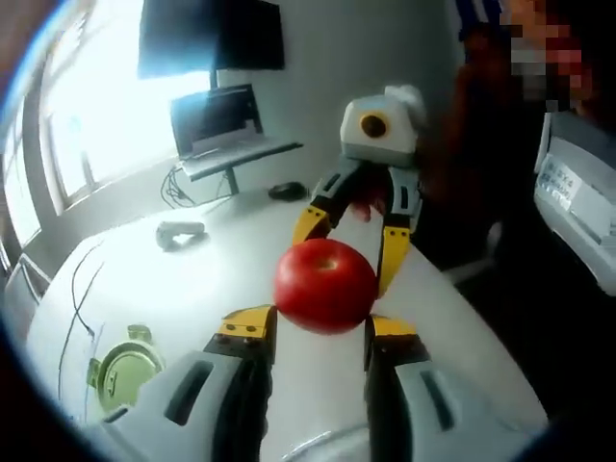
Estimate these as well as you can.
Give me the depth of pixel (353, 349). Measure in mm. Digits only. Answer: 180
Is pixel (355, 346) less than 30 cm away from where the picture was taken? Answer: yes
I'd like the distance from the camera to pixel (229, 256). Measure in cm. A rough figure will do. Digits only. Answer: 34
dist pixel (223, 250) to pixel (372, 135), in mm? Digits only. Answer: 319
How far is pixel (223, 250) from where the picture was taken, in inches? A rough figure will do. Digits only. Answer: 14
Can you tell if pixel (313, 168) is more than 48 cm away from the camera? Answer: yes
